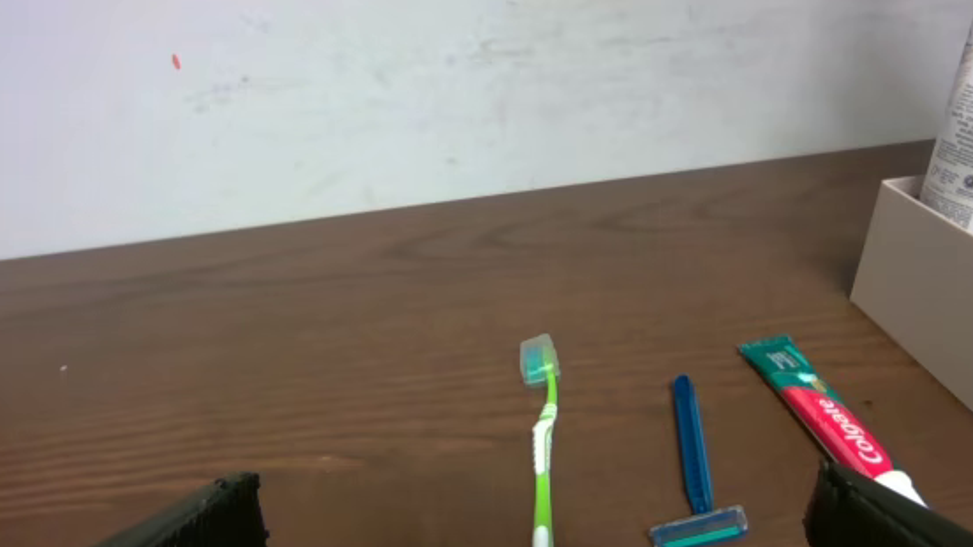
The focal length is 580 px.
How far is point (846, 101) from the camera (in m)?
0.622
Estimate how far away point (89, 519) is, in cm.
30.4
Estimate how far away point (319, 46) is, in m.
0.516
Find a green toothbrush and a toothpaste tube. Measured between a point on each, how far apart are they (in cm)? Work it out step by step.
Green toothbrush: at (538, 350), depth: about 37.3 cm
Toothpaste tube: at (772, 355), depth: about 35.1 cm
Gap across the image: about 14.3 cm
Depth gap = 37.3 - 35.1 = 2.2 cm
Distance = sqrt(gap across the image^2 + depth gap^2) = sqrt(14.3^2 + 2.2^2) = 14.5 cm
